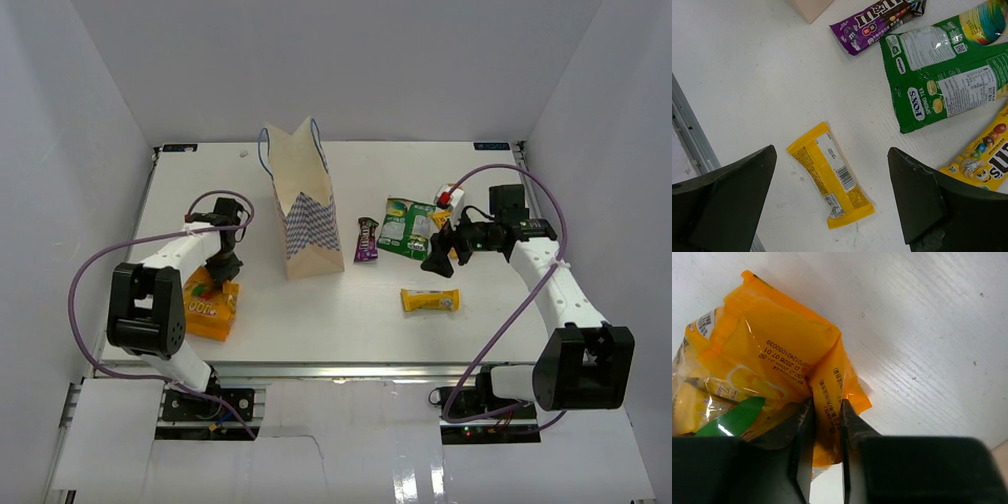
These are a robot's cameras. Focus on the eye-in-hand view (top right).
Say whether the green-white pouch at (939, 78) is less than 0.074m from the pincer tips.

no

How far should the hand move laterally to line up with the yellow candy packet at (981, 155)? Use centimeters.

right: 18.0cm

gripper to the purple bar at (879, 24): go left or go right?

right

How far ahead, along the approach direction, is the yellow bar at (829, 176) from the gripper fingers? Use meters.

0.041m

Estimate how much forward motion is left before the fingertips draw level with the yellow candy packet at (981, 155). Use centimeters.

5.3cm

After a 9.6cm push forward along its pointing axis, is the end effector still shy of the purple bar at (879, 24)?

yes

